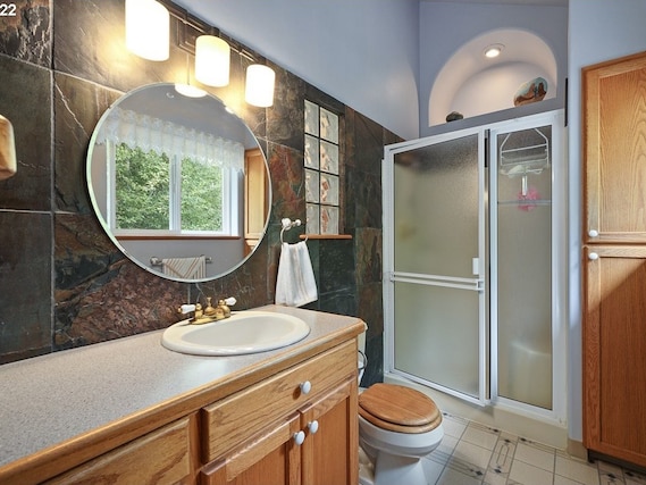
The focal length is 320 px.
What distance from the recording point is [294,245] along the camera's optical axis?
1.53m

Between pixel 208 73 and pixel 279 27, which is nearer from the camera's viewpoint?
pixel 208 73

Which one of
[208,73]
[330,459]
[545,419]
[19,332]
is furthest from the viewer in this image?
[545,419]

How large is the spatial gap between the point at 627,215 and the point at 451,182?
2.83 feet

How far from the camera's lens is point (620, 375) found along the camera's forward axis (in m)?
1.48

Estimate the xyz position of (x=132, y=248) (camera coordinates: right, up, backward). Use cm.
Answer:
(-62, -2, -103)

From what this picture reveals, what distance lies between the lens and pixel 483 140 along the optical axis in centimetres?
188

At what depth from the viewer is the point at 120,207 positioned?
101cm

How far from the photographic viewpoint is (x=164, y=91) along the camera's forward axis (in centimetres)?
112

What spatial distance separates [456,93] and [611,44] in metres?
1.64

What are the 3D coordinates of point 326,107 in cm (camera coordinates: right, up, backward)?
(2, 77, -181)

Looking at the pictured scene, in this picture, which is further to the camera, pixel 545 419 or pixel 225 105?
pixel 545 419

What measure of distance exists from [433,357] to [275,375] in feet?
5.47

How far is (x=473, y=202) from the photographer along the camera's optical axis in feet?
6.29

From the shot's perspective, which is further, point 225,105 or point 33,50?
point 225,105

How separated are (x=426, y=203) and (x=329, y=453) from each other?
5.36ft

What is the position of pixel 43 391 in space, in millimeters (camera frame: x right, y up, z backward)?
(-563, -300, -645)

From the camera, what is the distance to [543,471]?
1.53m

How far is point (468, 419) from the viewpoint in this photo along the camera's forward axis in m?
2.01

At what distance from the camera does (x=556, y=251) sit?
169cm

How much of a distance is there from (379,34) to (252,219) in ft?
6.02

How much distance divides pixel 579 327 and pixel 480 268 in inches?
21.2

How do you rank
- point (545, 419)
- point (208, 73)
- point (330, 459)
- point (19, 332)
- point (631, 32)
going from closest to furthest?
point (19, 332) → point (330, 459) → point (208, 73) → point (631, 32) → point (545, 419)
